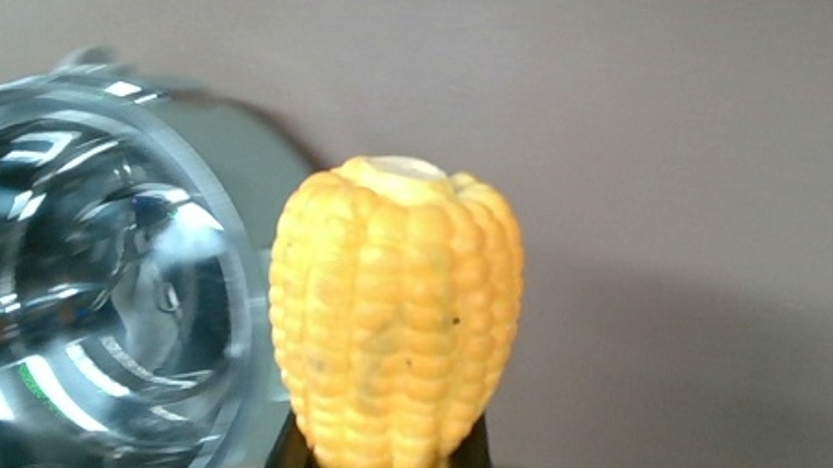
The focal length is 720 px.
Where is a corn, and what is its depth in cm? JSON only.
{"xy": [395, 258], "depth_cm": 12.0}
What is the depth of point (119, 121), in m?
0.312
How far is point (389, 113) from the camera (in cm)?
43.8
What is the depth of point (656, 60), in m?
0.412
